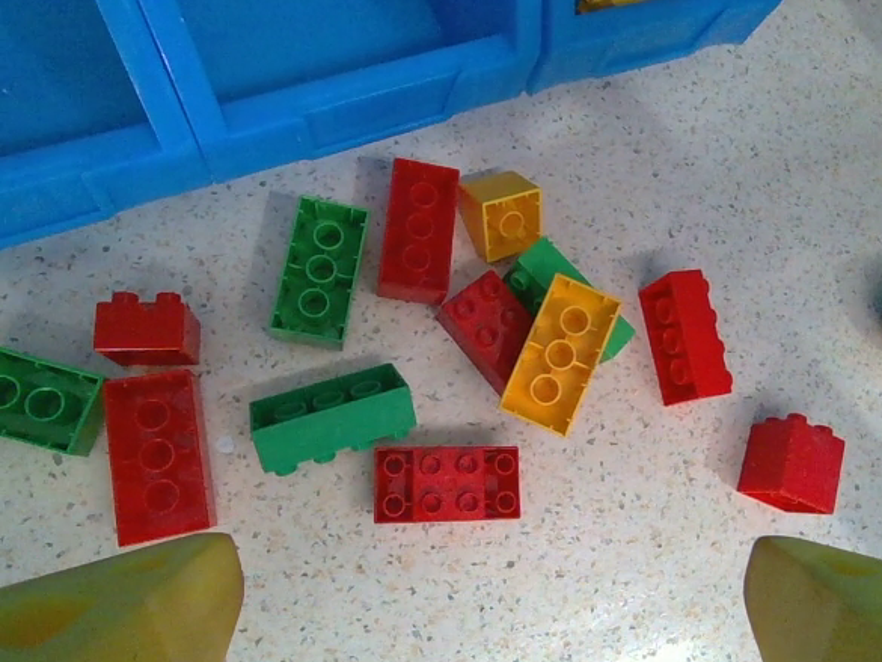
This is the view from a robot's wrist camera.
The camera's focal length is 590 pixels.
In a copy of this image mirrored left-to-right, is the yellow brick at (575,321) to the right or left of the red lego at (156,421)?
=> Left
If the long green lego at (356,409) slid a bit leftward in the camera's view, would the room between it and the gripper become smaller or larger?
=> Larger
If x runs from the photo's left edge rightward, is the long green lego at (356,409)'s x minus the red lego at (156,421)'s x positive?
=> Yes
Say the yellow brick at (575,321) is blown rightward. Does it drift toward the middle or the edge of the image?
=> The edge
